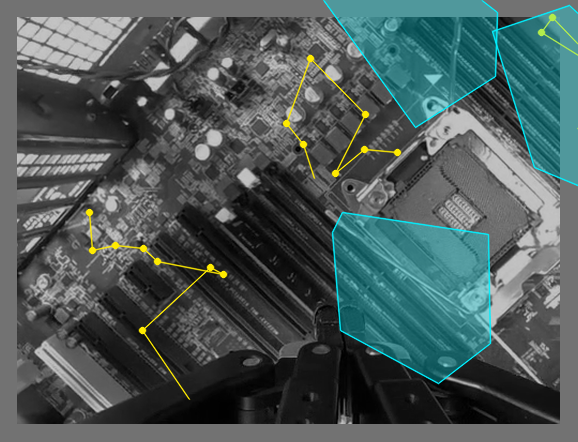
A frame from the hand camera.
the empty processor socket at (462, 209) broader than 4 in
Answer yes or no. no
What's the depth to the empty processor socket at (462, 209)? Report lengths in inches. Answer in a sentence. I'd say 8.2 in.
